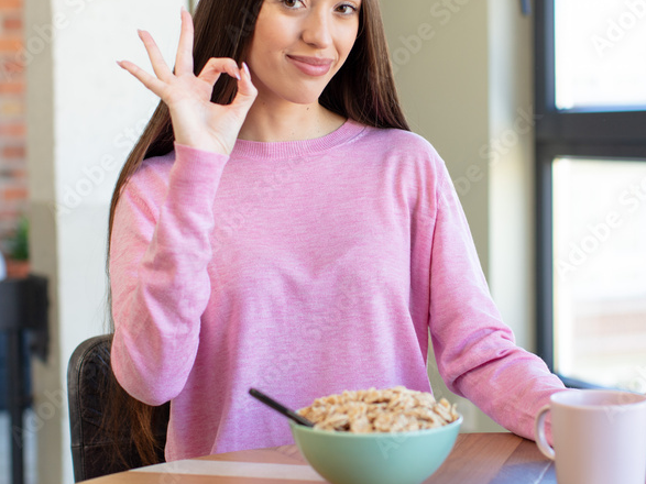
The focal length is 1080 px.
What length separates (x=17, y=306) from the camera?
2.79 metres

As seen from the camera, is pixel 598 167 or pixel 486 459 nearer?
pixel 486 459

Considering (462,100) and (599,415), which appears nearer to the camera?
(599,415)

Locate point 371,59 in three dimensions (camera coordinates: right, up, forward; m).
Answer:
(0.07, 0.26, 1.55)

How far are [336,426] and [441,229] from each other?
546mm

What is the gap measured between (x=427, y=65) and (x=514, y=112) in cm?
33

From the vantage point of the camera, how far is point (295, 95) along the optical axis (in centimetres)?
147

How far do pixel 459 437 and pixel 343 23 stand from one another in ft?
1.90

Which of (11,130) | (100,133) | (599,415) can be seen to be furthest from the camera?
(11,130)

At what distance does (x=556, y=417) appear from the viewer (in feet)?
3.31

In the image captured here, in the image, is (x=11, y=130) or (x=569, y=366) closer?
(x=569, y=366)

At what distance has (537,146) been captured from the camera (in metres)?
2.79

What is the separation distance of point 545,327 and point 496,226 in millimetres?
305

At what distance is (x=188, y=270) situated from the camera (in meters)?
1.24

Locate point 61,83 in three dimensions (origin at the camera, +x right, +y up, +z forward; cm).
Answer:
(-63, 38, 258)

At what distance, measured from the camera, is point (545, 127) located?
2734 millimetres

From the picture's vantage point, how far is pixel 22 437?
112 inches

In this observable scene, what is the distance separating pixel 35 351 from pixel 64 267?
33cm

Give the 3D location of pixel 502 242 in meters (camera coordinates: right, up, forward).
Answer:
(0.46, 0.00, 2.77)

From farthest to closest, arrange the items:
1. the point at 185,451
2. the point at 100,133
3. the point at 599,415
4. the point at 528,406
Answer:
the point at 100,133 → the point at 185,451 → the point at 528,406 → the point at 599,415

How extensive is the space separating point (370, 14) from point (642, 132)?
1.13 m

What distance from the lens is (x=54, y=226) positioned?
2.66 m

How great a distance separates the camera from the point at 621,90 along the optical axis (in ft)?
8.59
